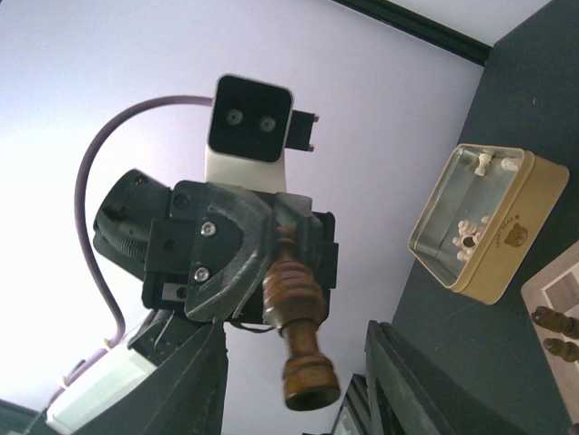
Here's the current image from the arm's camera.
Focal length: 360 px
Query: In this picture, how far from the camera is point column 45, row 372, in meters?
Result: Seen from the camera, point column 45, row 372 lies at a depth of 0.694 meters.
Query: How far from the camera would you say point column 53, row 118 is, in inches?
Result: The estimated depth of point column 53, row 118 from the camera is 27.6 inches.
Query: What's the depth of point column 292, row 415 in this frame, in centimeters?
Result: In this image, the depth of point column 292, row 415 is roughly 72.3 centimeters.
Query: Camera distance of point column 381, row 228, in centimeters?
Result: The z-distance from the camera to point column 381, row 228 is 74.3 centimeters.
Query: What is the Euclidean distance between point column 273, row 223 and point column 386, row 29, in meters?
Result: A string stretched from point column 273, row 223 to point column 386, row 29 would measure 0.785 meters.
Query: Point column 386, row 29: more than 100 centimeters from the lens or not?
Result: no
